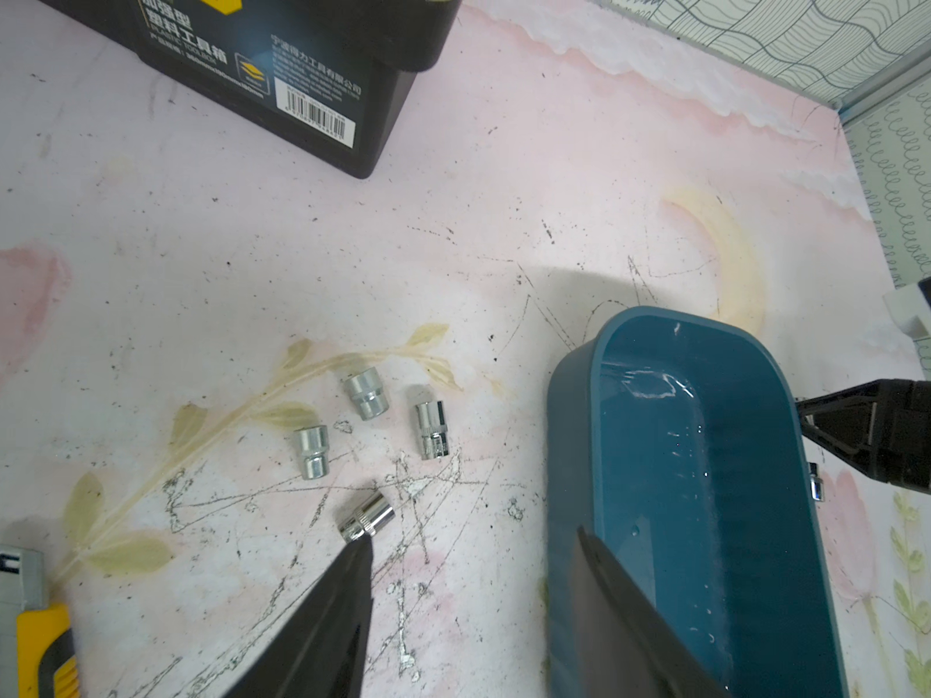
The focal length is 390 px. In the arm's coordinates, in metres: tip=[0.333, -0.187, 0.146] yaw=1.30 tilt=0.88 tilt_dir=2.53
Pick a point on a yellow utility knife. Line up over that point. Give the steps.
Yellow utility knife: pixel (17, 662)
Where the gripper would land: (388, 524)
Offset right in the image ≈ -0.128 m
Offset up in the image ≈ -0.038 m
Image right, in the arm's axes = (cos(yaw), sin(yaw)) = (cos(1.30), sin(1.30)) = (0.267, 0.964)
Image up, in the arm's axes = (-sin(yaw), cos(yaw)) = (-0.964, 0.267)
Move = offset right · image right + offset up · image up = -0.128 · (0.267, 0.964) + (-0.038) · (-0.964, 0.267) = (0.002, -0.134) m
Target = tip + move = (0.333, -0.187) + (0.002, -0.134) = (0.335, -0.321) m
Length of the move = √(0.002² + (-0.134)²) = 0.134 m
Lined up before moving (within 0.02 m)? 0.134 ≥ 0.02, so no
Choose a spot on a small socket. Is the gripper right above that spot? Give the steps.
Small socket: pixel (362, 386)
Where the gripper would land: (388, 524)
Offset right in the image ≈ -0.019 m
Offset up in the image ≈ 0.063 m
Image right, in the arm's axes = (cos(yaw), sin(yaw)) = (cos(1.30), sin(1.30)) = (0.267, 0.964)
Image up, in the arm's axes = (-sin(yaw), cos(yaw)) = (-0.964, 0.267)
Move = offset right · image right + offset up · image up = -0.019 · (0.267, 0.964) + 0.063 · (-0.964, 0.267) = (-0.066, -0.001) m
Target = tip + move = (0.333, -0.187) + (-0.066, -0.001) = (0.267, -0.188) m
Length of the move = √((-0.066)² + (-0.001)²) = 0.066 m
Lined up (within 0.02 m)? 0.066 ≥ 0.02, so no
